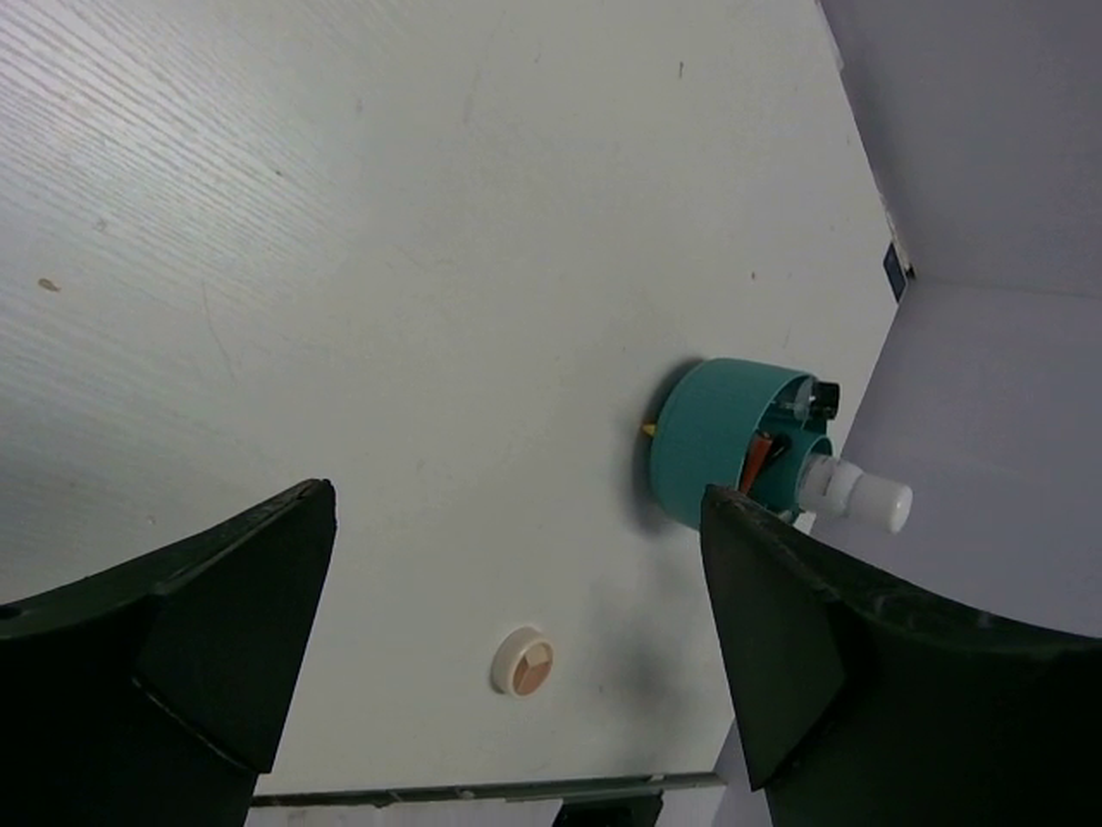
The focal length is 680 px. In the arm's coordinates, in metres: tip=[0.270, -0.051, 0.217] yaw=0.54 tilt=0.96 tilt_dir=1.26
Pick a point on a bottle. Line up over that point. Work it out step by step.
Bottle: pixel (835, 490)
Going straight down, the gripper lands at: (169, 355)
Error right in the image ≈ 0.368 m
Error up in the image ≈ -0.133 m
Image right, in the arm's axes = (cos(yaw), sin(yaw)) = (cos(0.54), sin(0.54)) = (0.858, 0.514)
Image up, in the arm's axes = (-sin(yaw), cos(yaw)) = (-0.514, 0.858)
Move = error right × image right + error up × image up = 0.368 × (0.858, 0.514) + (-0.133) × (-0.514, 0.858) = (0.384, 0.075) m
Goal = tip + move = (0.270, -0.051) + (0.384, 0.075) = (0.654, 0.024) m
Length of the move = √(0.384² + 0.075²) = 0.391 m
Lined up already (within 0.02 m)? 0.391 ≥ 0.02, so no
